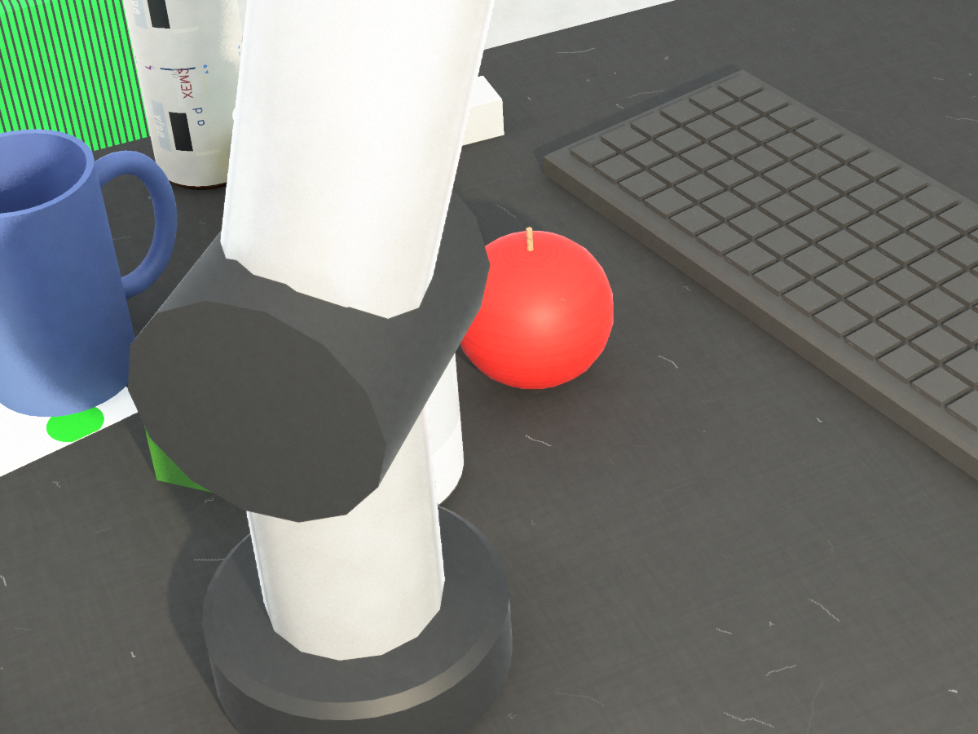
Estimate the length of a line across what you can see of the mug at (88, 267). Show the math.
True size ≈ 11.3 cm
Edges: (88, 147), (88, 409)
Apparent size = 409 - 147 = 262 px
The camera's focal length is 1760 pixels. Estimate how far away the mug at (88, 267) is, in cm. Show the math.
Distance from the camera = focal length · true size / apparent size = 1760 · 11.3 / 262 = 75.9 cm
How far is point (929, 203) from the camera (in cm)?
80.9
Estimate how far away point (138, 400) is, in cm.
52.0
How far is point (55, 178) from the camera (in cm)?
74.6
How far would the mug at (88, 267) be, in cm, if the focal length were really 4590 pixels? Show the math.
Distance from the camera = focal length · true size / apparent size = 4590 · 11.3 / 262 = 198.0 cm
